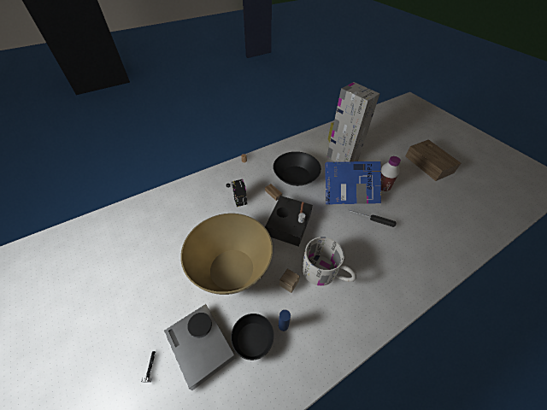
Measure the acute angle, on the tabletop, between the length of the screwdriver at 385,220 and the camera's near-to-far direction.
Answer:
69°
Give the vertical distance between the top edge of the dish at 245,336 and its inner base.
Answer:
3.1cm
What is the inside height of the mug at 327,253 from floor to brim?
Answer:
8.2cm
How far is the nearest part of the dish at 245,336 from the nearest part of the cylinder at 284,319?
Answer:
1.7cm
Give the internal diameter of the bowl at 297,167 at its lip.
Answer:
15.1cm
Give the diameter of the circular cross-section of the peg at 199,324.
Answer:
4.8cm
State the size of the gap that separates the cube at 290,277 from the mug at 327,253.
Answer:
1.9cm
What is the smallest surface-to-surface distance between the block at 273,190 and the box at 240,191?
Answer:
6.8cm
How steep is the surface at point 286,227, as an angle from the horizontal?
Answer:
1°
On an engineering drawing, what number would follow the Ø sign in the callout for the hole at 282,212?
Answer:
3.6cm
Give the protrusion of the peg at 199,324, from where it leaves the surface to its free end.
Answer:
1.1cm
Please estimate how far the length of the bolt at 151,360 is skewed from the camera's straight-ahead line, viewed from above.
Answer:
1°
